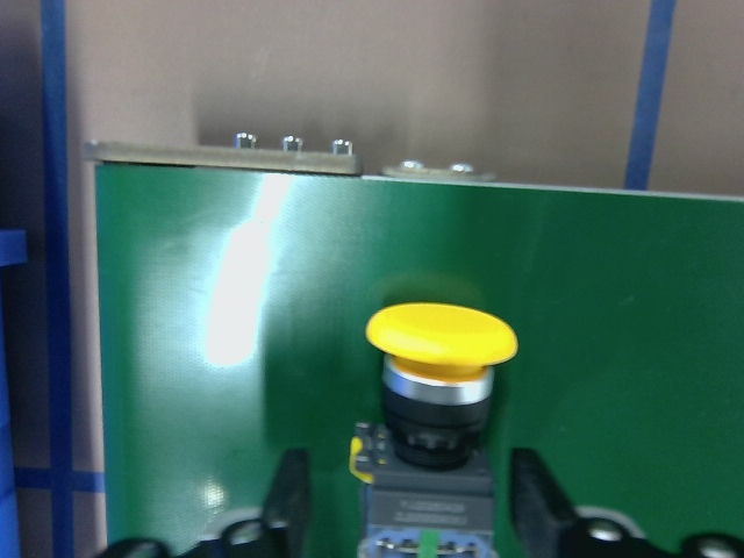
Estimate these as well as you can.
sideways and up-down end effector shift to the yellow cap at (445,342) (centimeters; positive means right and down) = 0.7, -4.2
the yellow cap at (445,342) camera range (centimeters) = 14.9
